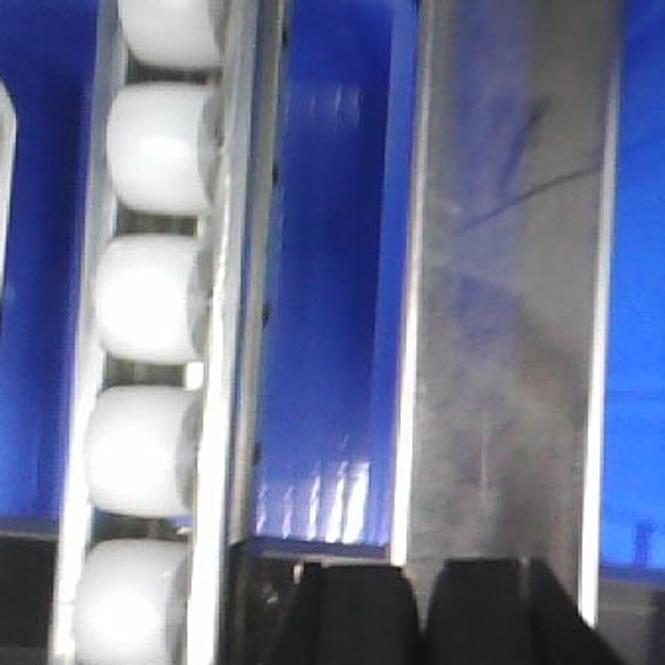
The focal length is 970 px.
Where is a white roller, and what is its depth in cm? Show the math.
Pixel: (129, 600)
Edges: (75, 604), (184, 610)
Size in pixels = sqrt((184 - 75)^2 + (610 - 604)^2) = 109 px
True size: about 2.6 cm
Depth = focal length * true size / size in pixels = 970 * 2.6 / 109 = 23.1 cm
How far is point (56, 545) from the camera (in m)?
0.24
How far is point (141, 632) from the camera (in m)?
0.22
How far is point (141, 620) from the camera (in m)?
0.22
